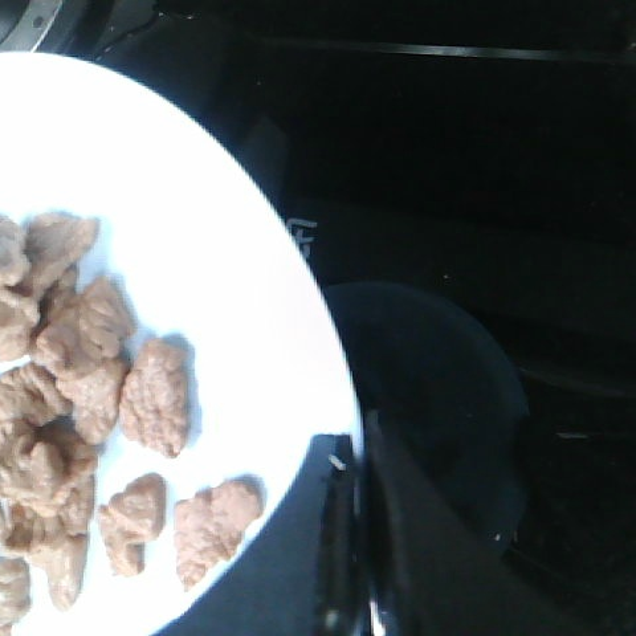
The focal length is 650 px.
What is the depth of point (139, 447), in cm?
14.5
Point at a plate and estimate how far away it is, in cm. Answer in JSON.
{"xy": [33, 133], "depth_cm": 13.7}
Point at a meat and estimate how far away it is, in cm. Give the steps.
Location: (154, 416)
Opposite edges: (154, 339), (154, 449)
Apparent size = 449 - 339 = 110 px
Real size ≈ 2.4 cm
Depth = focal length · real size / apparent size = 650 · 2.4 / 110 = 14.2 cm
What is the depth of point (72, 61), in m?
0.120
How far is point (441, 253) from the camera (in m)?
0.236
